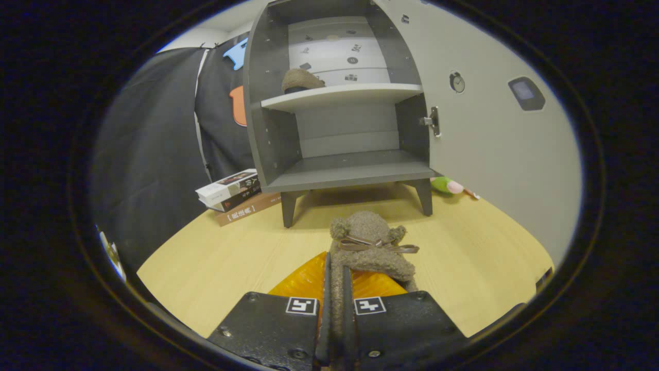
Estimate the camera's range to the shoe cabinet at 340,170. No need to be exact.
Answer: 36 cm
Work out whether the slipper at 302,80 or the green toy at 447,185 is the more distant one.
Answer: The green toy
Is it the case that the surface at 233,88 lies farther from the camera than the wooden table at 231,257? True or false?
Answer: True
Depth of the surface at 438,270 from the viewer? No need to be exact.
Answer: 21 cm
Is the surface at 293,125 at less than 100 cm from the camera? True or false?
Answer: True
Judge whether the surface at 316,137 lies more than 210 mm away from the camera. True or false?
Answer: True
